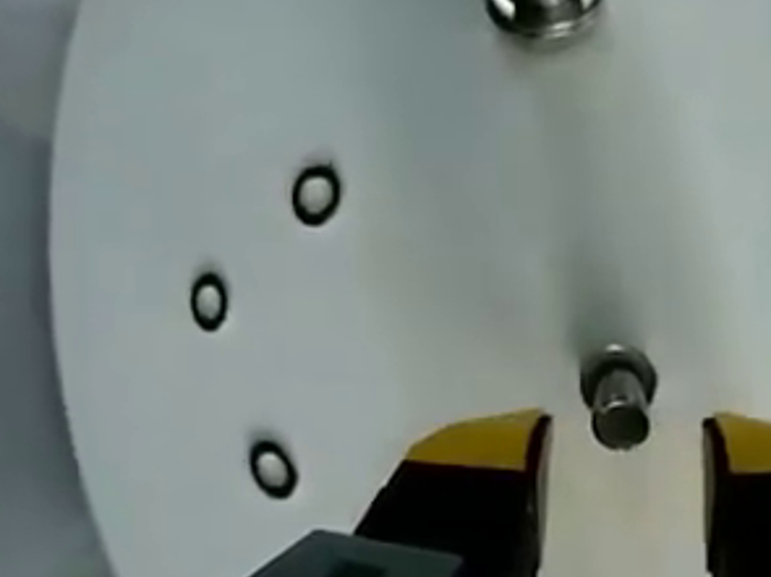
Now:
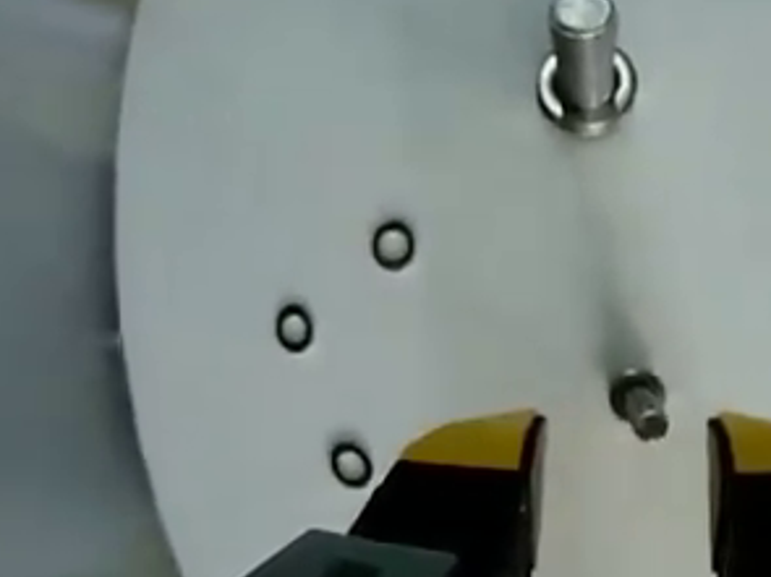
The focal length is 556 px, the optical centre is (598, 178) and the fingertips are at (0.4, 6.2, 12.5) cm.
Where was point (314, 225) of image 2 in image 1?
[235, 181]
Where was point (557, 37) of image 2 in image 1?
out of view
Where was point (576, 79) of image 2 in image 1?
out of view
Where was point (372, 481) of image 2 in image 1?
[301, 486]
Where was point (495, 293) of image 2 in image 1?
[436, 248]
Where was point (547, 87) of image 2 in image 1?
out of view
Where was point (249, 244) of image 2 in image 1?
[171, 208]
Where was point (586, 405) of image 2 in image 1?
[554, 391]
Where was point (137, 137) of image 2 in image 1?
[77, 105]
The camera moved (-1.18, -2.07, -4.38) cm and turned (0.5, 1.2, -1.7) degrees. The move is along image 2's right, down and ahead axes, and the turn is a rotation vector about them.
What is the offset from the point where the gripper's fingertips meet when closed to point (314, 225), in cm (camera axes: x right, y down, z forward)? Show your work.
Match in image 1: (235, 181)
Lens distortion: too large to triangulate
Depth by eye ≈ 19.6 cm
Right of the camera ≈ -11.1 cm
Down from the camera ≈ 1.9 cm
From the fingertips = (right, down, depth) - fingertips = (-11.1, 1.9, 19.6) - (0.4, 6.2, 12.5) = (-11.5, -4.3, 7.1) cm
Between the fingers? no
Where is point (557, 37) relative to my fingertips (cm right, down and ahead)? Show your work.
Match in image 1: out of view, so can't triangulate
Depth by eye ≈ 15.1 cm
Right of the camera = (x - centre x) · depth / focal length = (557 - 598) · 15.1 / 556 = -1.1 cm
Down from the camera = (y - centre y) · depth / focal length = (37 - 178) · 15.1 / 556 = -3.8 cm
From the fingertips = (right, down, depth) - fingertips = (-1.1, -3.8, 15.1) - (0.4, 6.2, 12.5) = (-1.5, -10.0, 2.6) cm
Between the fingers? no
